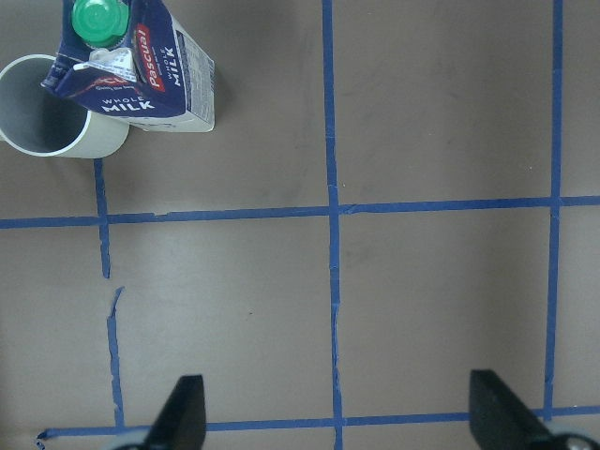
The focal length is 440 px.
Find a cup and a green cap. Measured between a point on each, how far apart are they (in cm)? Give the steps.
Cup: pixel (42, 124), depth ≈ 41.7 cm
Green cap: pixel (98, 21), depth ≈ 25.7 cm
Offset in the image plane ≈ 13.1 cm
Depth offset = 41.7 - 25.7 = 16.0 cm
Distance = √(offset in the image plane² + depth offset²) = √(13.1² + 16.0²) = 20.7 cm
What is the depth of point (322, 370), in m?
0.485
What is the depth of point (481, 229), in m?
0.468
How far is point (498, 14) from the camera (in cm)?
44.3
